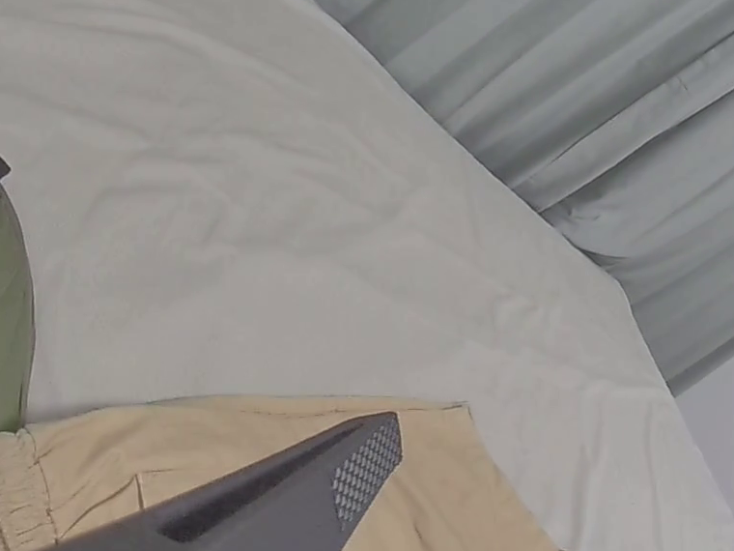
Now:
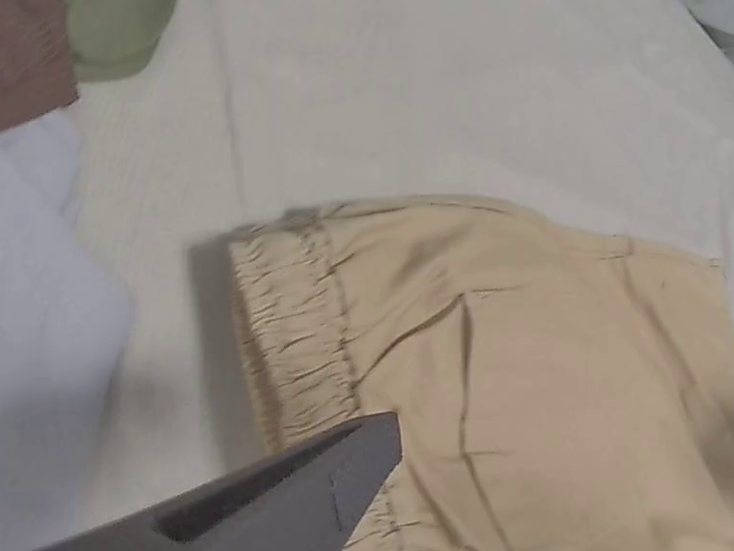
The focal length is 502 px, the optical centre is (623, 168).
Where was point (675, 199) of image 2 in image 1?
[518, 483]
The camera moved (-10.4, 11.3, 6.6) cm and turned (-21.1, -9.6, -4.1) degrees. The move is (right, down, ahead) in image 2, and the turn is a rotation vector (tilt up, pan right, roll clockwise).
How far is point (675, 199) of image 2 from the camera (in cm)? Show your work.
Match in image 1: (518, 483)
Lens distortion: too large to triangulate
Depth ≈ 57.5 cm
